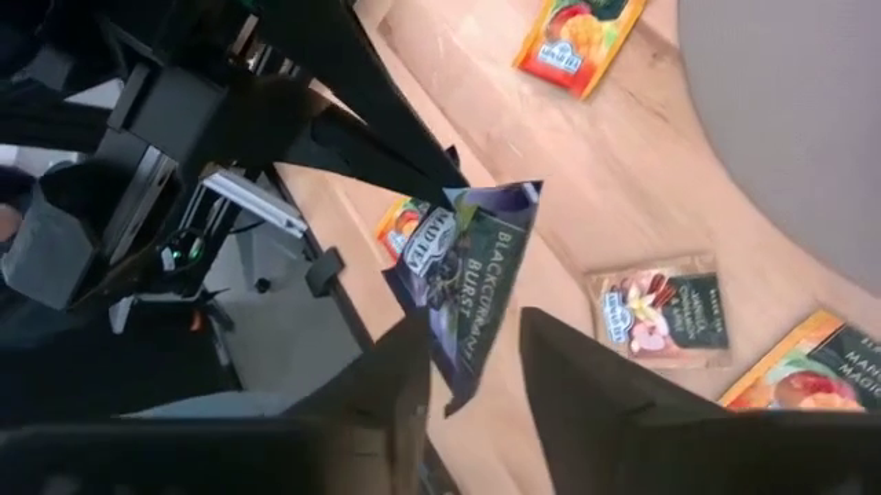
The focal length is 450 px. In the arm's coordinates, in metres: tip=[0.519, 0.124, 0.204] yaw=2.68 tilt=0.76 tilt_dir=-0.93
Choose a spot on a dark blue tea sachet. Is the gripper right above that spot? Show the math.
Dark blue tea sachet: at (468, 275)
Where the gripper would land: (496, 321)
Error right in the picture ≈ -0.012 m
Error up in the picture ≈ 0.011 m
Picture right, in the arm's axes = (cos(yaw), sin(yaw)) = (cos(2.68), sin(2.68)) = (-0.895, 0.445)
Picture up, in the arm's axes = (-sin(yaw), cos(yaw)) = (-0.445, -0.895)
Move = error right * picture right + error up * picture up = -0.012 * (-0.895, 0.445) + 0.011 * (-0.445, -0.895) = (0.006, -0.015) m
Goal = tip + move = (0.519, 0.124) + (0.006, -0.015) = (0.525, 0.109) m
Length of the move = sqrt(0.006^2 + (-0.015)^2) = 0.016 m
Lined up (within 0.02 m)? 0.016 < 0.02, so yes
